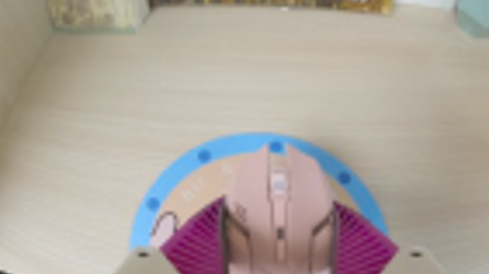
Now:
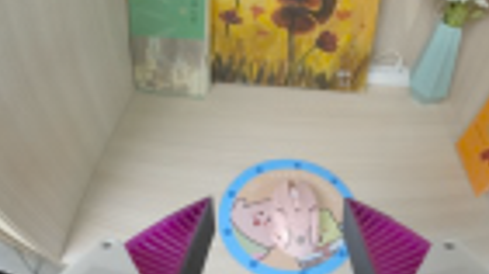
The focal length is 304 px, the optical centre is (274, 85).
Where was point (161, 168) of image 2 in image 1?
[59, 150]
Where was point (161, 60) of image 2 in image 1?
out of view
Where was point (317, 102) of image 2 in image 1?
[315, 29]
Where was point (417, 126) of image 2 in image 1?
[474, 73]
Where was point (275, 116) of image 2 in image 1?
[243, 53]
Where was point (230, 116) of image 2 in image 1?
[170, 56]
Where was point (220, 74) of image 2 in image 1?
out of view
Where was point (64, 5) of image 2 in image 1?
out of view
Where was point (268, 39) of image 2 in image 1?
out of view
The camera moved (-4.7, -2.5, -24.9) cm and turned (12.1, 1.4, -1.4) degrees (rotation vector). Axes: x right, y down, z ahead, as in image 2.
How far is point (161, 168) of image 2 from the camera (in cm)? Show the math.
In image 1: (59, 150)
Lens distortion: too large to triangulate
Estimated depth: about 48.5 cm
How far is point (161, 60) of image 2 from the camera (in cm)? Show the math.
In image 1: out of view, so can't triangulate
Estimated depth: about 59.4 cm
